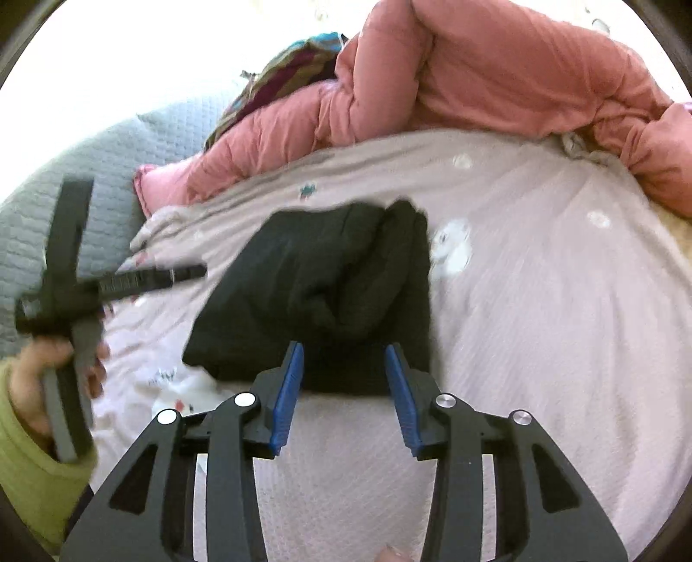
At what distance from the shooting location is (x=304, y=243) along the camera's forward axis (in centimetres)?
23.8

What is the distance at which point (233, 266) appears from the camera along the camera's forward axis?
0.853 feet

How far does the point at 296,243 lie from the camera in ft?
0.798

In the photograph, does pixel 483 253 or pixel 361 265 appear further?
pixel 483 253

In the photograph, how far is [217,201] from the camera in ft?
2.037

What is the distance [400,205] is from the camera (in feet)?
0.893

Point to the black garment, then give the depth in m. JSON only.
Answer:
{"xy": [320, 285], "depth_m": 0.190}

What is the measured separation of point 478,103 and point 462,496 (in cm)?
55.2

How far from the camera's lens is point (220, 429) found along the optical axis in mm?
62

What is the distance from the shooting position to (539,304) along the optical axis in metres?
0.166

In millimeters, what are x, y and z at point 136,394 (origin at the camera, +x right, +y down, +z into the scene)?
(-256, 136, 231)

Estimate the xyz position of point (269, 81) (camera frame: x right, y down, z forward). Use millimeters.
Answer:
(-192, -524, 519)

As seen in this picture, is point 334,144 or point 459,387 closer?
point 459,387

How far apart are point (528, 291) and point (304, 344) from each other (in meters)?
0.181

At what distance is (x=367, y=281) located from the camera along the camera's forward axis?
19.3 cm

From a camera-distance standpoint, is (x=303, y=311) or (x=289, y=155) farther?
(x=289, y=155)

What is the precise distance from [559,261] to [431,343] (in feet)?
0.486

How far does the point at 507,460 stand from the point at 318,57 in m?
0.751
